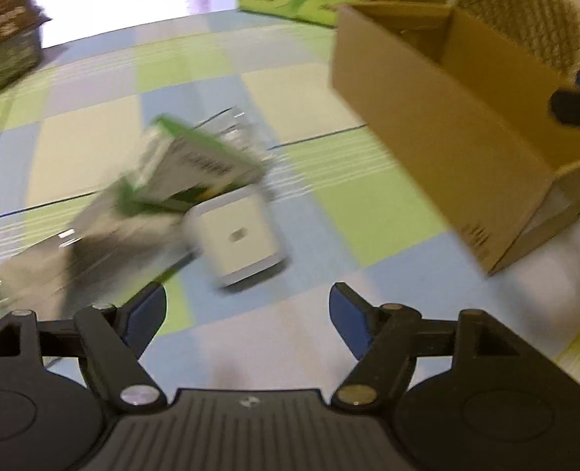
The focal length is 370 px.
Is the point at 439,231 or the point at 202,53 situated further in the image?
the point at 202,53

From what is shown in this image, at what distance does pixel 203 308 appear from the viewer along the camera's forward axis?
277 mm

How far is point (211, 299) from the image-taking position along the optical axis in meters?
0.282

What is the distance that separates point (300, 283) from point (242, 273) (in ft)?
0.165

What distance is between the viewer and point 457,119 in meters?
0.290

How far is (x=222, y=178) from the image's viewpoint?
284 millimetres

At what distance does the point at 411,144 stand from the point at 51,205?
380 mm

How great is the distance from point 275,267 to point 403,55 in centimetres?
23.9

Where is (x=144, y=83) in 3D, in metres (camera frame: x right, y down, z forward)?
(-0.206, -0.217, 0.469)

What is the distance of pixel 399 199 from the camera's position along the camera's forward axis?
1.203 ft

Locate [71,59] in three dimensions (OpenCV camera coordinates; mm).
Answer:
(-378, -302, 510)

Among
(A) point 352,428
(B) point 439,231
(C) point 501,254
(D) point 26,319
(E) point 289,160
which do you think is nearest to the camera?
(A) point 352,428

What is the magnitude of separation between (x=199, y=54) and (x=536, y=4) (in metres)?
0.782

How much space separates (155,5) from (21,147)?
1.252 metres

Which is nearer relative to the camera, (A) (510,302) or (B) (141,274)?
(B) (141,274)

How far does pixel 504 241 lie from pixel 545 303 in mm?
94

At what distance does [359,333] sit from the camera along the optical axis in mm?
111

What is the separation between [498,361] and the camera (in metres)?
0.069

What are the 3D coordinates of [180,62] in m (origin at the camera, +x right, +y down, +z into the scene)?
(-0.166, -0.266, 0.510)

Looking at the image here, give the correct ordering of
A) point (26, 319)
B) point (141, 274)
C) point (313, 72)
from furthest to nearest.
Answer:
point (313, 72)
point (141, 274)
point (26, 319)

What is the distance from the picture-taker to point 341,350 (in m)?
0.265

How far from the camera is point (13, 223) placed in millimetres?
302
